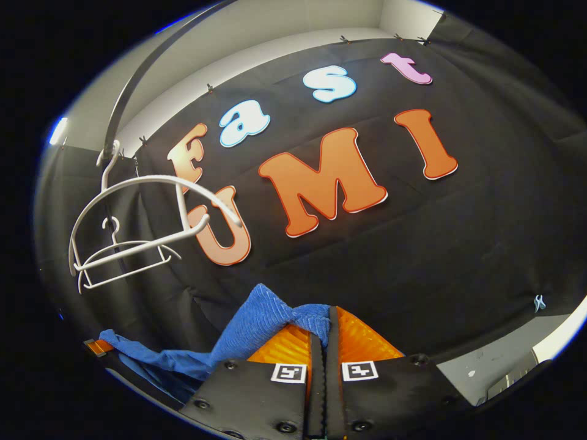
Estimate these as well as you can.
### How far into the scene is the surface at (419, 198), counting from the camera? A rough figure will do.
Close to 22 inches.

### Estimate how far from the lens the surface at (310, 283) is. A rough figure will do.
Close to 27 inches.

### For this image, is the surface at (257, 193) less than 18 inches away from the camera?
No

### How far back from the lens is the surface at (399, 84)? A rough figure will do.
Maybe 21 inches.

